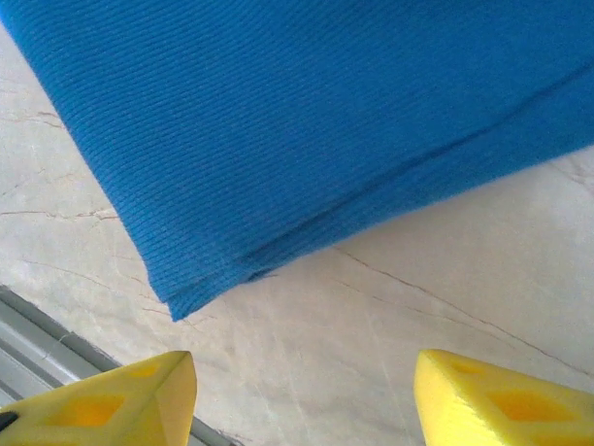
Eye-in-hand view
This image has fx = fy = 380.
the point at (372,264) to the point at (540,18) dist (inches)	2.7
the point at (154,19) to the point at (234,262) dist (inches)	2.9
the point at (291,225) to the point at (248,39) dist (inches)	2.0
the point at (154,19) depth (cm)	10.8
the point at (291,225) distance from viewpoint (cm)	10.1
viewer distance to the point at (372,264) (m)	0.107
